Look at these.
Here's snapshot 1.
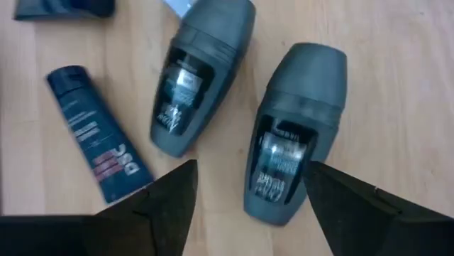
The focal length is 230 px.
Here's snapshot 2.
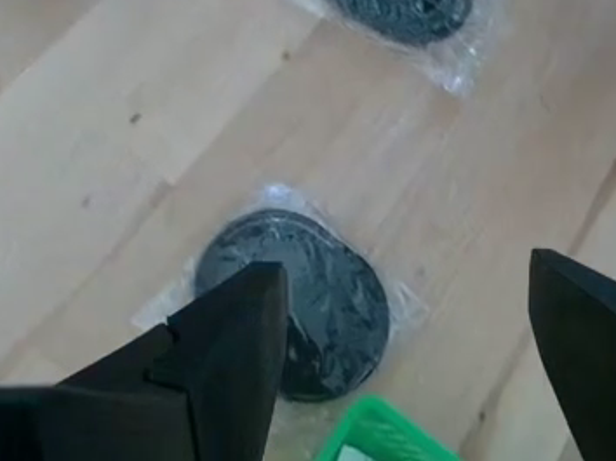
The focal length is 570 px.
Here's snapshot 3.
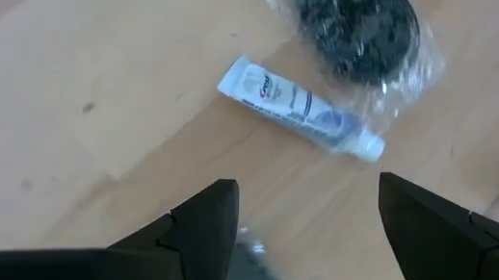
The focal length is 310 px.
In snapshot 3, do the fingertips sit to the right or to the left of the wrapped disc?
left
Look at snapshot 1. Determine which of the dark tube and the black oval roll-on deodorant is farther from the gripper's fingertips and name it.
the dark tube
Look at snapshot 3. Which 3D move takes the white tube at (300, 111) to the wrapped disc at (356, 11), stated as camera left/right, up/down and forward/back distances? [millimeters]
37 mm to the right, then 63 mm up, then 28 mm forward
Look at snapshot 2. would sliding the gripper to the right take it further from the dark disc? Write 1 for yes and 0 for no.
1
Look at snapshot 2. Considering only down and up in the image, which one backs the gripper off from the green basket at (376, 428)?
up
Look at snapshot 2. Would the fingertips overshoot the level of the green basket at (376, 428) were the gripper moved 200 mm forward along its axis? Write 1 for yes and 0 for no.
1
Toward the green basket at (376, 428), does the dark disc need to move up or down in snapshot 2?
down
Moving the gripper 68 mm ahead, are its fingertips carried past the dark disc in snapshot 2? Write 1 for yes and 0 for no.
0
